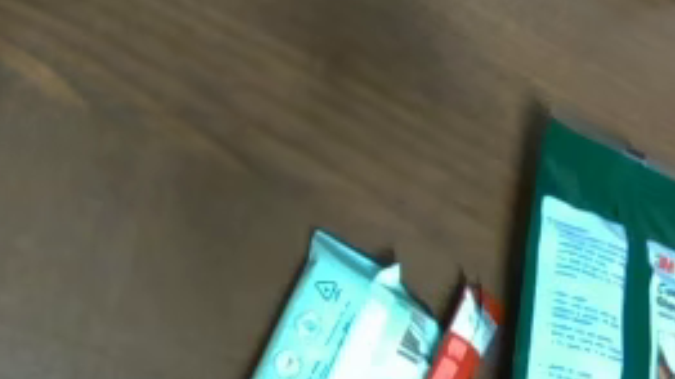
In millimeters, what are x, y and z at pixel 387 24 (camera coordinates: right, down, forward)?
(27, -85, 432)

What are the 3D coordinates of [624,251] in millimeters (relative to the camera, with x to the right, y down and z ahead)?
(146, 31, 412)

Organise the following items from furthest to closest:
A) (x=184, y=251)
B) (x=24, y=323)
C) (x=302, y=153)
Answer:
(x=302, y=153) > (x=184, y=251) > (x=24, y=323)

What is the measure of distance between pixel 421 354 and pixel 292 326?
0.192 feet

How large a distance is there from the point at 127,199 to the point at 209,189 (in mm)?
36

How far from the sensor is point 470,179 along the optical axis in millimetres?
423

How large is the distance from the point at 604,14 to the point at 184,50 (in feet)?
0.787

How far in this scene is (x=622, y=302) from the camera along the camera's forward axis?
40.0 centimetres

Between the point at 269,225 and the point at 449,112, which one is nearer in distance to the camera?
the point at 269,225

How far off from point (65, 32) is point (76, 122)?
43mm

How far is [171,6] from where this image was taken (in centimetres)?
40.3

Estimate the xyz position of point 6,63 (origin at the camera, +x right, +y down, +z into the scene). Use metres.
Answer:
(-0.143, -0.055, 0.377)

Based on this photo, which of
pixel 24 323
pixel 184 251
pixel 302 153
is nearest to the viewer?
pixel 24 323

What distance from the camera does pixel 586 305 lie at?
1.280 ft

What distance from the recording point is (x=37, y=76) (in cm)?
37.9

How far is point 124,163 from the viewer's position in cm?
38.0

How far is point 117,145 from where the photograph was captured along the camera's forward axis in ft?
1.249

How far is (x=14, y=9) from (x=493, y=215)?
0.799 ft

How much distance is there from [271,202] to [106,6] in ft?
0.386

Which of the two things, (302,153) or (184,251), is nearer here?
(184,251)

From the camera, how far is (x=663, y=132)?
1.518 feet

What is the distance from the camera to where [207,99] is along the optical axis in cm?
39.7

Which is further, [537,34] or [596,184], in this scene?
[537,34]
